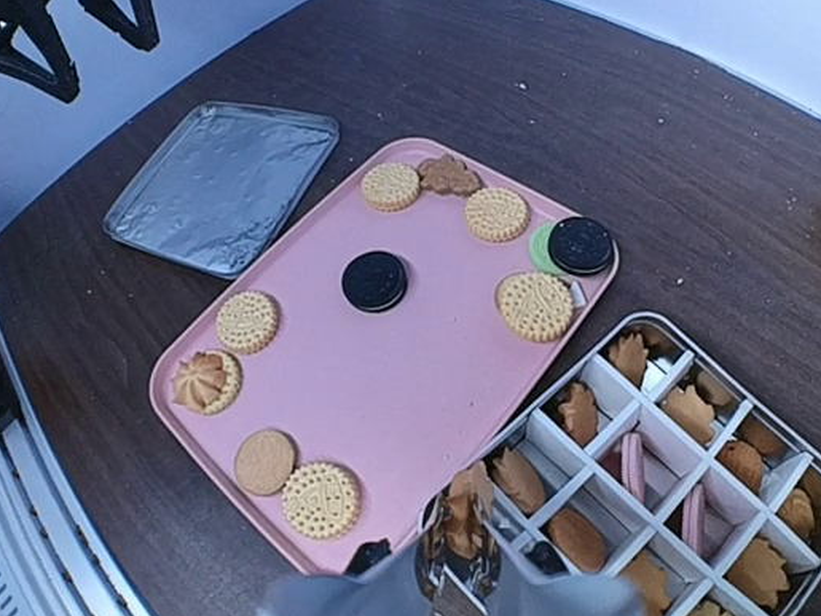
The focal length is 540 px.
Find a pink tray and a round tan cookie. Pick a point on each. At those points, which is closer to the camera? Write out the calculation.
Pink tray: at (397, 396), depth: about 33.7 cm
Round tan cookie: at (496, 209), depth: about 40.2 cm
Comparison: 33.7 < 40.2
Answer: pink tray
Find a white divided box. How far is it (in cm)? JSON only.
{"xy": [574, 473], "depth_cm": 26.9}
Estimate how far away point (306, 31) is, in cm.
60.8
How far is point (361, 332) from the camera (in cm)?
36.5
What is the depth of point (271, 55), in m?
0.58
